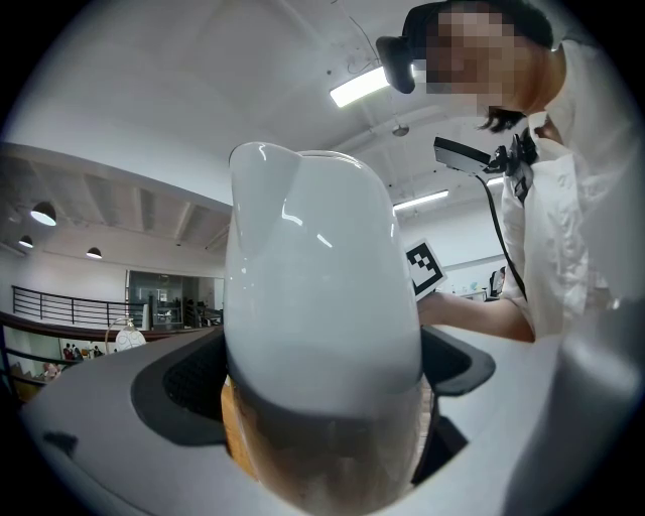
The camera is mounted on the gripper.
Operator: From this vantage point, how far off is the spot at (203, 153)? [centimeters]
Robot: About 119.0 cm.
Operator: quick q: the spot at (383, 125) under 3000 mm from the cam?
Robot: Yes.
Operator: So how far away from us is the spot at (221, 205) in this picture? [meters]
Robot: About 1.366 m.
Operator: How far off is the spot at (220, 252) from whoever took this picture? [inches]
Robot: About 241.1 in.
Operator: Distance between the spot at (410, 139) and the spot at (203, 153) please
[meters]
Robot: About 3.123 m.
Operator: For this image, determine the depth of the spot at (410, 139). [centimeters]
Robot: About 207.1 cm.
